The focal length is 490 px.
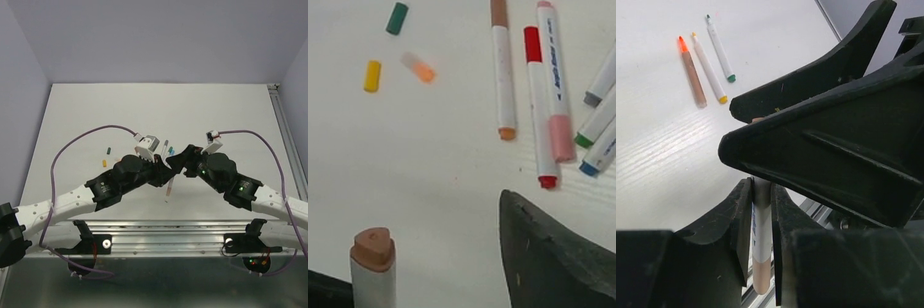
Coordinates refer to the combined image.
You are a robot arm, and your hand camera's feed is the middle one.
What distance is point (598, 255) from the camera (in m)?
0.097

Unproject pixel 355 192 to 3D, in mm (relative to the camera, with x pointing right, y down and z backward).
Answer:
(-103, 37, -458)

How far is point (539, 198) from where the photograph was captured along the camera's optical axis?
0.341m

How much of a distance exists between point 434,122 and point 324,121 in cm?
16.0

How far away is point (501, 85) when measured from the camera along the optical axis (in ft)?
1.221

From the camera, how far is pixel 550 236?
10.7 centimetres

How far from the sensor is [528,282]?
11.4cm

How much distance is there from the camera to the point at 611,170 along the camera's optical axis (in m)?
0.315

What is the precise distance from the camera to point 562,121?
1.099 feet

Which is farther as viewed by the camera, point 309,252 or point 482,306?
point 309,252

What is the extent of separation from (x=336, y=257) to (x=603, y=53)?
29.7 centimetres

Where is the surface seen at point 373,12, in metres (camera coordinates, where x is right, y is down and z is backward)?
(-0.094, -0.150, -0.502)

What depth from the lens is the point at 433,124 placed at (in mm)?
415

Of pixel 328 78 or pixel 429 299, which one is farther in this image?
pixel 328 78

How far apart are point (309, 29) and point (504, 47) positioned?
0.982ft

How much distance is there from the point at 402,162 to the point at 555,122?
152mm

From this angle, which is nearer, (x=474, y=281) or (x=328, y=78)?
(x=474, y=281)
